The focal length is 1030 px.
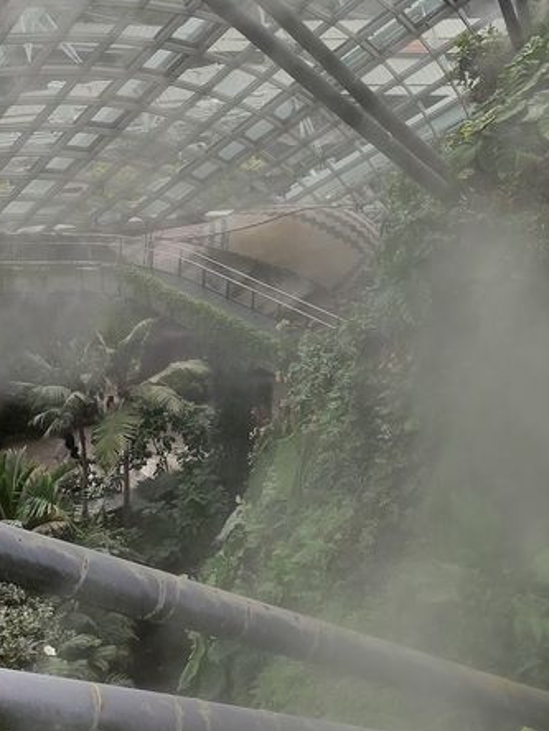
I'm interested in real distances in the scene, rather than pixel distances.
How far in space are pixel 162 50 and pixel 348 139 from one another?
8.16 meters

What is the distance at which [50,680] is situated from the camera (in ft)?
14.1

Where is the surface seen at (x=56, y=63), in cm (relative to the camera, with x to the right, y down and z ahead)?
(-413, -571, 1898)

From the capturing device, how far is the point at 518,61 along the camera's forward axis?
438 inches

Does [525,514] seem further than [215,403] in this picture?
No

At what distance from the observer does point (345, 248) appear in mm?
26019

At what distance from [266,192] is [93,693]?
25.7 meters

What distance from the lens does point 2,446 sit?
84.0 feet

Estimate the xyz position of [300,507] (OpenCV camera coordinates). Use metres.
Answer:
(0.32, 1.69, 12.71)

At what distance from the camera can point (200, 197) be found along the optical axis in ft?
96.9

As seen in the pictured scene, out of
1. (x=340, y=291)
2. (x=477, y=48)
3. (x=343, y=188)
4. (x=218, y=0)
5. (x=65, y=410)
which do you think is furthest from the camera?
(x=343, y=188)

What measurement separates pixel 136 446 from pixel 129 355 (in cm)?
233

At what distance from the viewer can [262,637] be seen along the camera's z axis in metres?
5.25

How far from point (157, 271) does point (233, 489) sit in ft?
20.9

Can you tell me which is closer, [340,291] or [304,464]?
[304,464]

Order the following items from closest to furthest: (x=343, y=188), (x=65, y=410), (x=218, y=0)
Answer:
(x=218, y=0), (x=65, y=410), (x=343, y=188)

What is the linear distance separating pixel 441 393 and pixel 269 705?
372 centimetres

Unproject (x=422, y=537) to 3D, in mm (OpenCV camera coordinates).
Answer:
(1513, 1725, 10782)

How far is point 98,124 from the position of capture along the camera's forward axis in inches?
915

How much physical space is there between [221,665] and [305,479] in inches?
92.1

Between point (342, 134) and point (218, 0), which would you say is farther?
point (342, 134)

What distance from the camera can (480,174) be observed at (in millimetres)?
10942

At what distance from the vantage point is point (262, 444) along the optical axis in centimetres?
1517
